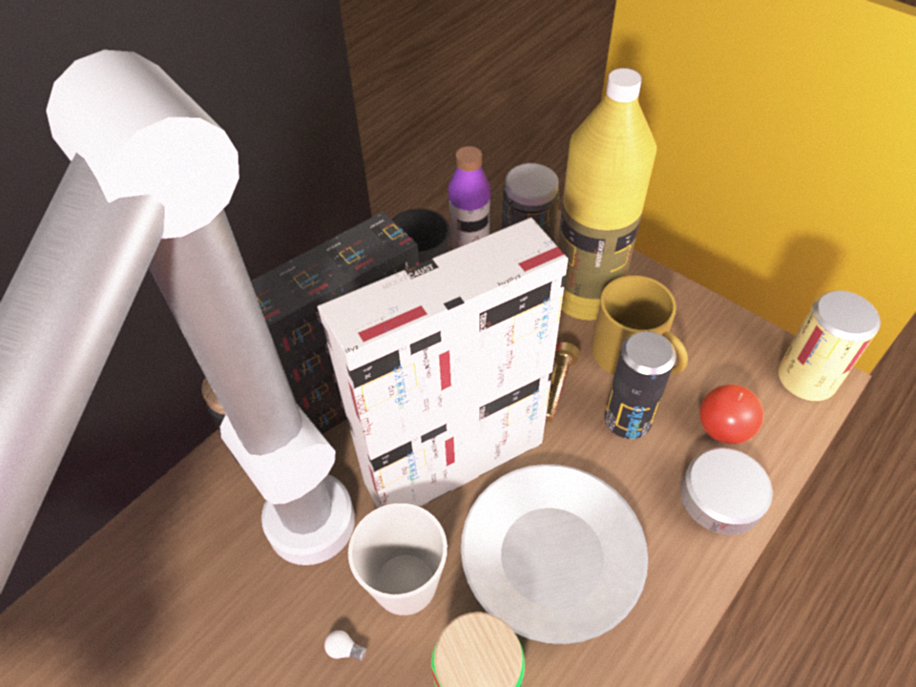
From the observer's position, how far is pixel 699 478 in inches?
29.93

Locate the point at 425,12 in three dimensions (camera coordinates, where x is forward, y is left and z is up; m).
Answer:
(2.553, 0.112, 1.126)

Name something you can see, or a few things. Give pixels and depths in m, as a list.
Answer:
- can (725, 490): 0.751 m
- bulb (343, 646): 0.682 m

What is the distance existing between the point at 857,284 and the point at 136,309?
1.067 metres

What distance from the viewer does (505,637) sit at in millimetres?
606

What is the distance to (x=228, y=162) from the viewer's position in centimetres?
38.4

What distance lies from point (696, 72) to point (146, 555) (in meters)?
0.943

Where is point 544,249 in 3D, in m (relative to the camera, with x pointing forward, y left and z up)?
(0.595, -0.069, 0.075)

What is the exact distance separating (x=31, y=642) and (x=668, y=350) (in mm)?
670

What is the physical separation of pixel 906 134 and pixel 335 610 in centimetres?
87.7

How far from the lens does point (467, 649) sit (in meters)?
0.602

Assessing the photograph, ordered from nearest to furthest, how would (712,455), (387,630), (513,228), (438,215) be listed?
(513,228) < (387,630) < (712,455) < (438,215)

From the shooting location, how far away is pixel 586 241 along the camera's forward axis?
0.828m

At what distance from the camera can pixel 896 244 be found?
103.6 cm

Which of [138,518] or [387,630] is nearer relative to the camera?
[387,630]

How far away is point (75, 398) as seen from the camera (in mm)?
350

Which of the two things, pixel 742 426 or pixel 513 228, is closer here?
pixel 513 228

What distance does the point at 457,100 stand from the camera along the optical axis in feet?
7.389
